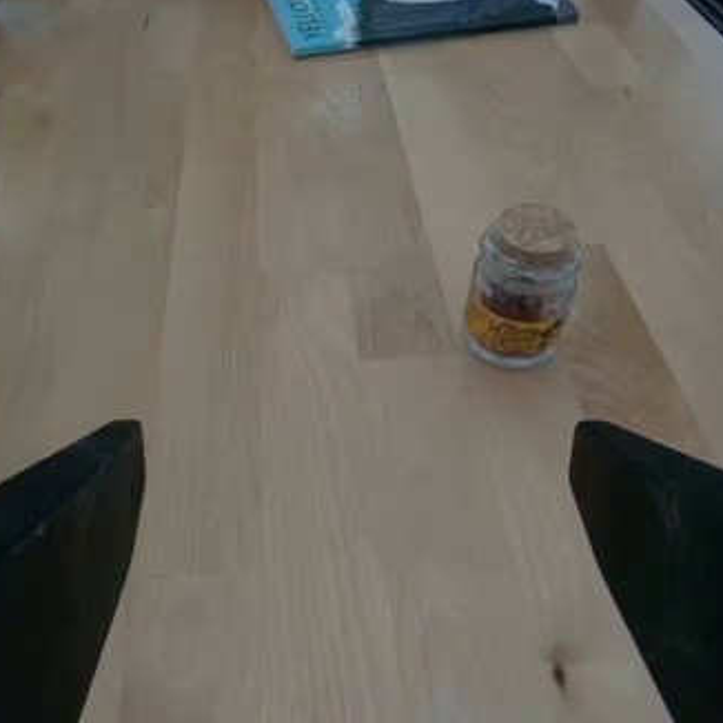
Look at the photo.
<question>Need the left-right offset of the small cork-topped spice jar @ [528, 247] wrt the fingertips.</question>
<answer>7.5 cm to the right</answer>
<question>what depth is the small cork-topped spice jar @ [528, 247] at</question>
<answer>26.4 cm</answer>
